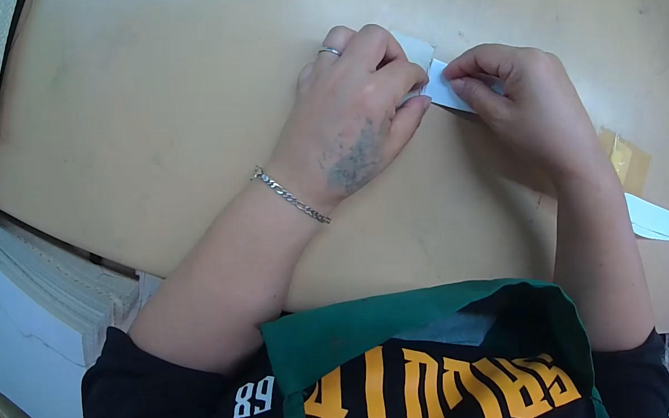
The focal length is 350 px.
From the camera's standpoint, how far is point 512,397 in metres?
0.16

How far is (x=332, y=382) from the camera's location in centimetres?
17.6

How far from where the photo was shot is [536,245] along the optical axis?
10.56 inches

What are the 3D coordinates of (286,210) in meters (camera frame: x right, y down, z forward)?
(-0.028, 0.001, 0.201)

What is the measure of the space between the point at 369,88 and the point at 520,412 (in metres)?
0.20

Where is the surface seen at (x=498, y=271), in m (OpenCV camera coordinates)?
(0.138, 0.055, 0.266)

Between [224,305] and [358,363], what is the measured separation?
0.289 ft

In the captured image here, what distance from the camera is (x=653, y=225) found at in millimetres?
273

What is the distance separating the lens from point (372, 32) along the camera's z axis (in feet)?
0.60

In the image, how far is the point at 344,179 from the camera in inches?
7.71

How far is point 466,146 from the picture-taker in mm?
249

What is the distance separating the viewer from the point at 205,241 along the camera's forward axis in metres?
0.22

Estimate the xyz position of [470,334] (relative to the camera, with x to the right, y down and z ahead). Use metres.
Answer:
(0.117, 0.112, 0.273)

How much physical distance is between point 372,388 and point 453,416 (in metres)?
0.06

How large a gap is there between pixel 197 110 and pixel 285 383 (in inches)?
7.39

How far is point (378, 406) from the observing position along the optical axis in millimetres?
170

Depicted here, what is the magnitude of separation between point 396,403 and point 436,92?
0.689 ft
